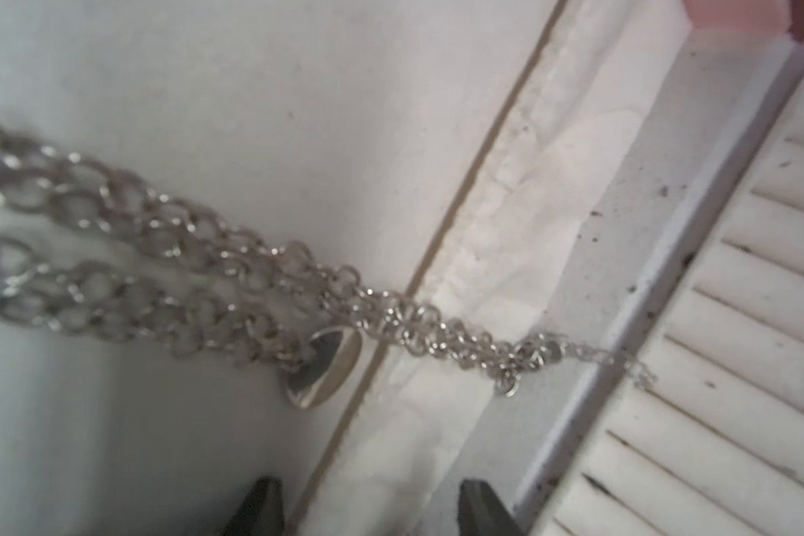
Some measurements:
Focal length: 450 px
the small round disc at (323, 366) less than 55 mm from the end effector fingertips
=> Yes
